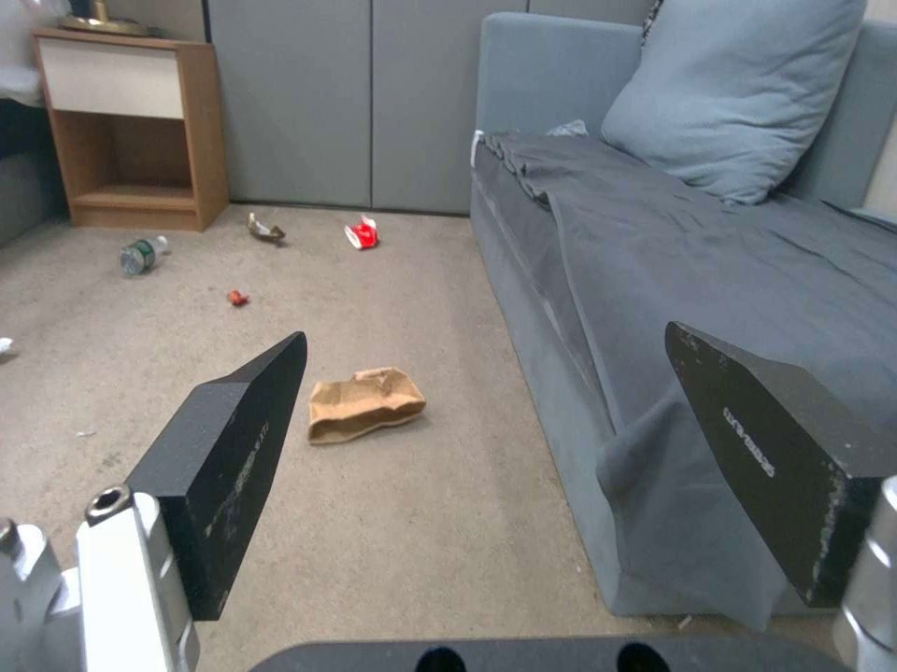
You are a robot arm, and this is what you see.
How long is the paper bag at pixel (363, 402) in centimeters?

Roughly 20.3 cm.

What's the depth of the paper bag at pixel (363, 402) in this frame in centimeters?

That's 84.2 cm.

